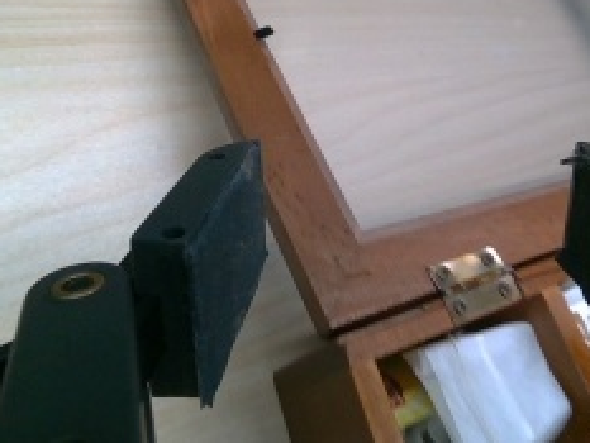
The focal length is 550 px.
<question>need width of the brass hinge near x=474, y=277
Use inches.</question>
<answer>My estimate is 0.6 in.</answer>
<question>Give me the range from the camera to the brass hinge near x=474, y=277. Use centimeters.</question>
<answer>Around 14.5 cm.</answer>
